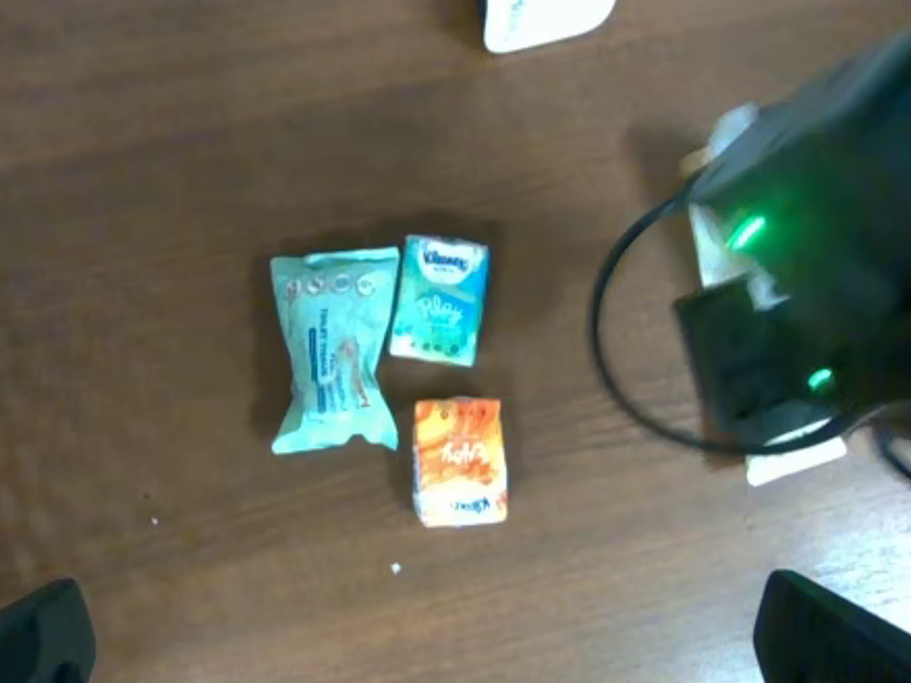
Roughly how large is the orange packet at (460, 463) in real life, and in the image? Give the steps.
True span ≈ 7.6 cm
Opposite edges: (458, 399), (462, 525)
Apparent span = √((462 − 458)² + (525 − 399)²) = 126 px
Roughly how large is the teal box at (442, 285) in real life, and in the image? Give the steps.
True span ≈ 7.4 cm
Opposite edges: (431, 359), (449, 240)
Apparent span = √((449 − 431)² + (359 − 240)²) = 120 px
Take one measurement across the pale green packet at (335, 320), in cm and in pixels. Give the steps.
True span ≈ 11.6 cm
Opposite edges: (335, 252), (335, 445)
Apparent span = 445 − 252 = 193 px
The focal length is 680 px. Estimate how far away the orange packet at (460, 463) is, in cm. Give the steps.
Distance = focal length × true span / apparent span = 680 × 7.6 / 126 = 41.0 cm
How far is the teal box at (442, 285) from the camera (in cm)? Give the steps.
Distance = focal length × true span / apparent span = 680 × 7.4 / 120 = 41.9 cm
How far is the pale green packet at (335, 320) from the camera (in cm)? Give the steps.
Distance = focal length × true span / apparent span = 680 × 11.6 / 193 = 40.9 cm
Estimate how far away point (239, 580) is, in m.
0.417
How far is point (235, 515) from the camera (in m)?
0.420
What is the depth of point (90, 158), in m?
0.433
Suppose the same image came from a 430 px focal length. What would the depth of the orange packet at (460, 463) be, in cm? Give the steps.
Distance = focal length × true span / apparent span = 430 × 7.6 / 126 = 25.9 cm
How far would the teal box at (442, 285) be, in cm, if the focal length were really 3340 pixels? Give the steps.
Distance = focal length × true span / apparent span = 3340 × 7.4 / 120 = 206.0 cm
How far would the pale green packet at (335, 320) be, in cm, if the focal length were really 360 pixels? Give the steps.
Distance = focal length × true span / apparent span = 360 × 11.6 / 193 = 21.6 cm
